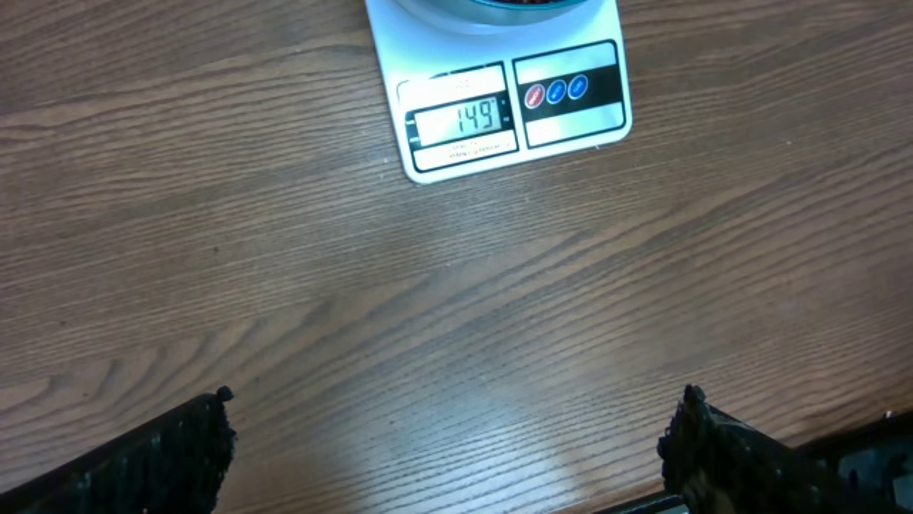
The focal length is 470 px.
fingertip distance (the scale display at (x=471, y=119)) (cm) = 23
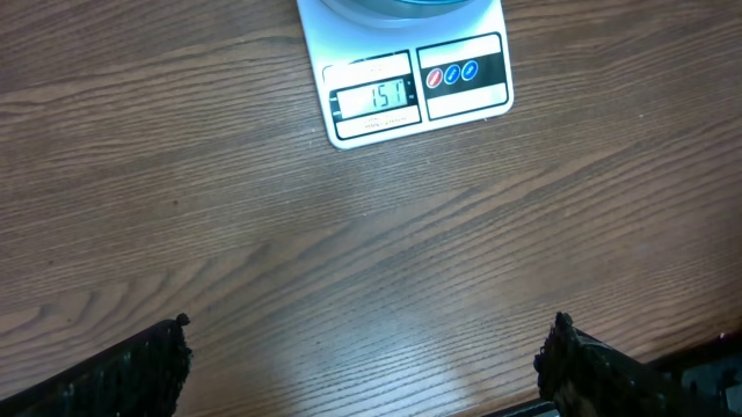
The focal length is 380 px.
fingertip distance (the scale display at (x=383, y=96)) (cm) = 23
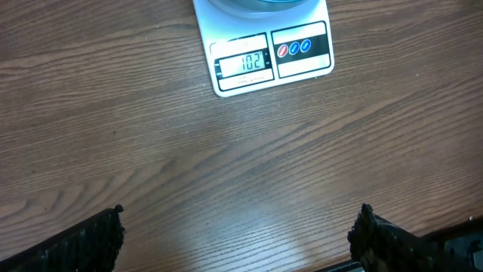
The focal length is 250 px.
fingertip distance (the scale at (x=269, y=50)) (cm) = 24
